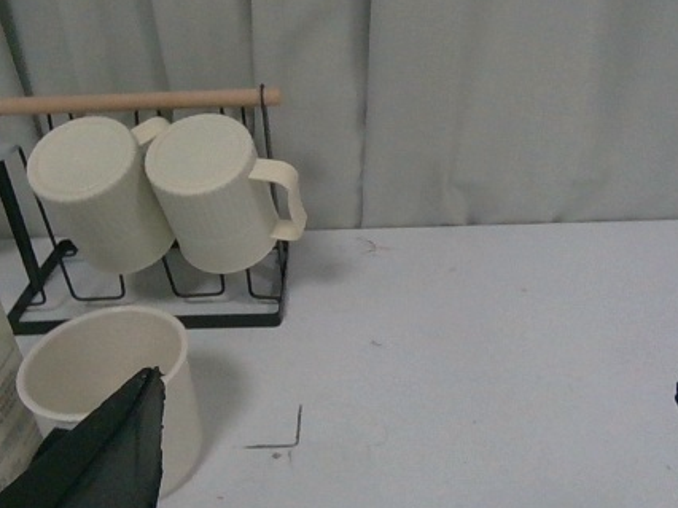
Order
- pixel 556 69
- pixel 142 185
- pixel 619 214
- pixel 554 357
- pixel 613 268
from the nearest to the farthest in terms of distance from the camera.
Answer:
pixel 142 185
pixel 554 357
pixel 556 69
pixel 613 268
pixel 619 214

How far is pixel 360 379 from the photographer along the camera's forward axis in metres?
0.468

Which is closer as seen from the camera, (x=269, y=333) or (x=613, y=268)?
(x=269, y=333)

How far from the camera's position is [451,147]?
58.1 cm

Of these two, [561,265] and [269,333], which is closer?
[269,333]

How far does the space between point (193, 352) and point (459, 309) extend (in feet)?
0.725

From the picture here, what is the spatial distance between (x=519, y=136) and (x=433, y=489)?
1.087 ft

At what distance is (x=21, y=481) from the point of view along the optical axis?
3.11 inches

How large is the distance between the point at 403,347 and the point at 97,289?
0.271 metres

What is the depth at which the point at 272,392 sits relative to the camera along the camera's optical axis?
45.8cm

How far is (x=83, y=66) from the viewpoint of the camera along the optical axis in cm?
51.3

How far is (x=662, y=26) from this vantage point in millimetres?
507

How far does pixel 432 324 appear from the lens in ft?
1.715

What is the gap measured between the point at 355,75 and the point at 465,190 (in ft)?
0.545

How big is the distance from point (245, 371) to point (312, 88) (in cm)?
24.3

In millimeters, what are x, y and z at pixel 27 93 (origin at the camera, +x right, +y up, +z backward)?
(-270, 140, -544)

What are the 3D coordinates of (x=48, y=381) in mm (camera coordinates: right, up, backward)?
(-170, -74, -374)

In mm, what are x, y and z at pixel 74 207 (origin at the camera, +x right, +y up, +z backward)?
(-176, 31, -422)

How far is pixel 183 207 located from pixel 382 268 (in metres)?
0.224

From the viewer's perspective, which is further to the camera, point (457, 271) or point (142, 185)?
point (457, 271)

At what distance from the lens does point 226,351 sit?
49.9 centimetres

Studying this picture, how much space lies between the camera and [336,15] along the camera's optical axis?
1.644 feet

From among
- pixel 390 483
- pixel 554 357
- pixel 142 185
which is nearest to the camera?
pixel 390 483
